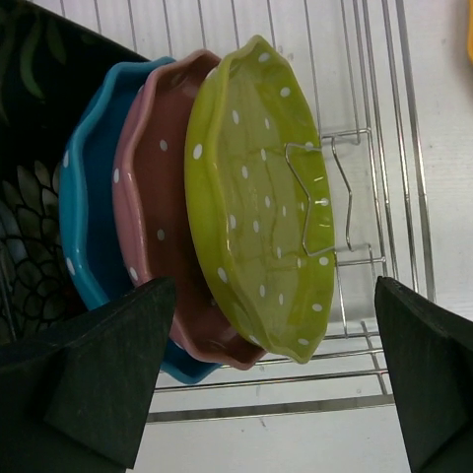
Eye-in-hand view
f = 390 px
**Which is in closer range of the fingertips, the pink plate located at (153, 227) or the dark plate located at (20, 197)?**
the pink plate

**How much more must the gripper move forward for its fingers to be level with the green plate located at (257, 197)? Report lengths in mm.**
around 80 mm

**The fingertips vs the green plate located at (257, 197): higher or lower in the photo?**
lower

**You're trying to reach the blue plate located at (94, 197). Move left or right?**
left

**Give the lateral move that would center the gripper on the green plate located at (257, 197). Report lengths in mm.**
left: 12 mm

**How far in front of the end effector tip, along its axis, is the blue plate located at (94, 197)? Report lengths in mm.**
around 38 mm

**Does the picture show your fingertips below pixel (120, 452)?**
no

